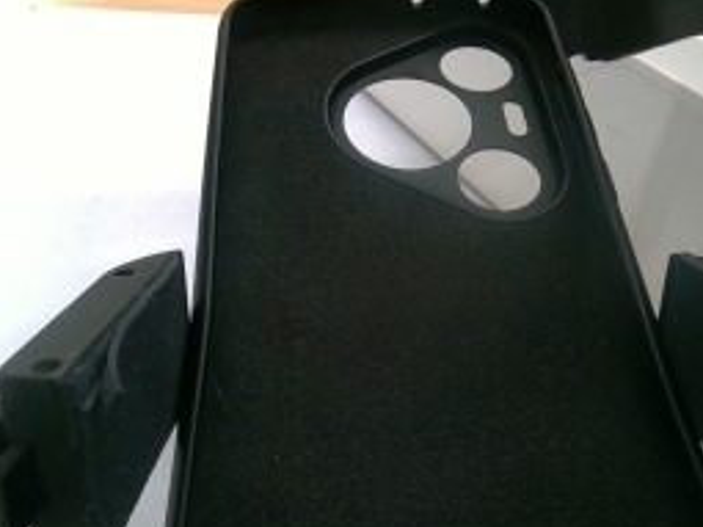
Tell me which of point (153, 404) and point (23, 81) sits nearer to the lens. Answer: Point (153, 404)
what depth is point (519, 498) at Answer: ~8.3 cm
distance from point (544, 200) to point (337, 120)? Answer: ~4.3 cm
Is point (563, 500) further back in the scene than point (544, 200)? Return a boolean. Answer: False
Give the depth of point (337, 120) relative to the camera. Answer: ~12.0 cm
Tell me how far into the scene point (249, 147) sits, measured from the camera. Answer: ~11.1 cm
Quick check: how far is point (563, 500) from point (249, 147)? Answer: ~7.9 cm
